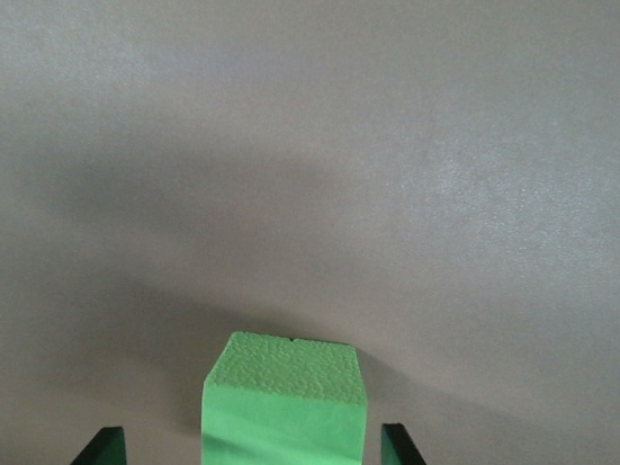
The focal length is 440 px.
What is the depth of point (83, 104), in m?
0.197
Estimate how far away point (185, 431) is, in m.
0.226
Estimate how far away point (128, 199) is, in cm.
20.4
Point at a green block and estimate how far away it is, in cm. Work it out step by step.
Position in the image: (284, 400)
Opposite edges: (203, 430), (362, 443)
Span in the image = √((362 - 203)² + (443 - 430)²) = 160 px
Real span ≈ 5.8 cm
Depth = focal length · real span / span in the image = 440 · 5.8 / 160 = 15.9 cm
